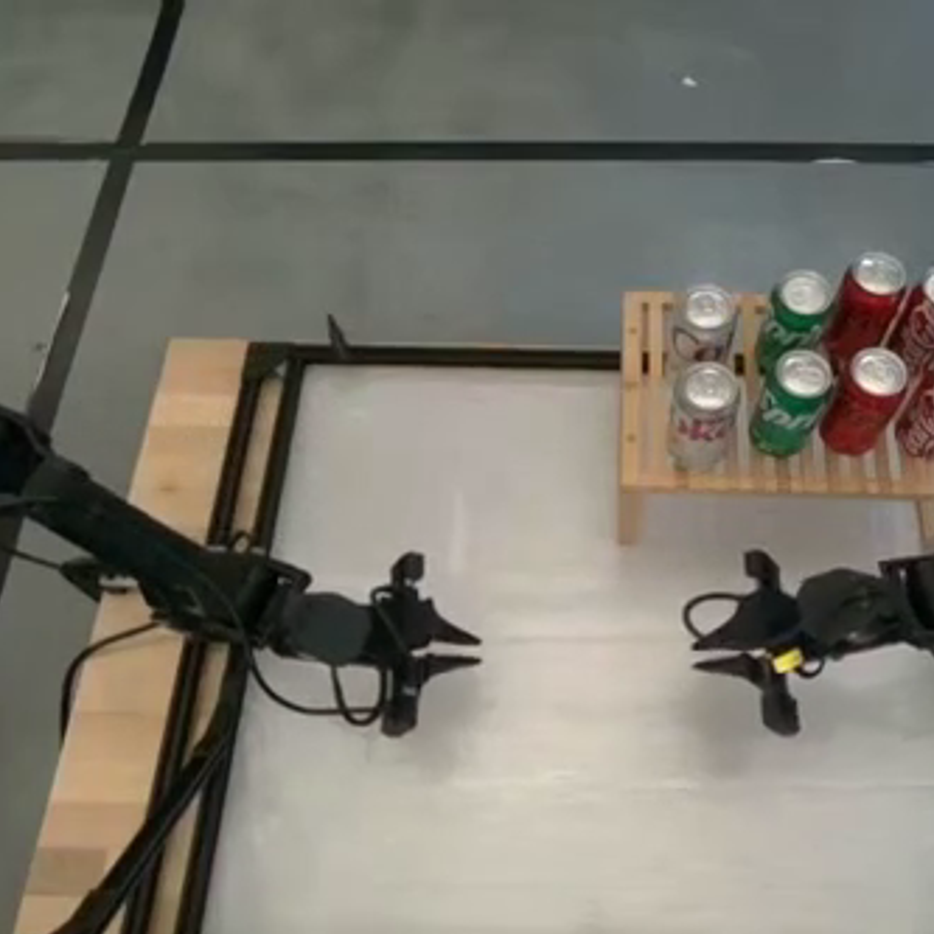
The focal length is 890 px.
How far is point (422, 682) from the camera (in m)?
0.891
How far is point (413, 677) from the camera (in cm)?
88.1
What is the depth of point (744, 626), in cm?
83.0
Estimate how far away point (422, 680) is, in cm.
88.5
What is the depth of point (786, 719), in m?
0.826
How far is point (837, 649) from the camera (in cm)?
84.3
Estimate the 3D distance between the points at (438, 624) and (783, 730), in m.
0.359
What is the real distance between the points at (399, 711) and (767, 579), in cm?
38.2
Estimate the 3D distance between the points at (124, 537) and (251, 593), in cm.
11.8
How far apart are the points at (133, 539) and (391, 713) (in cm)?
27.9
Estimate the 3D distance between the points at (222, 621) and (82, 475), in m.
0.171
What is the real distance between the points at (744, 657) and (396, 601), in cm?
34.0
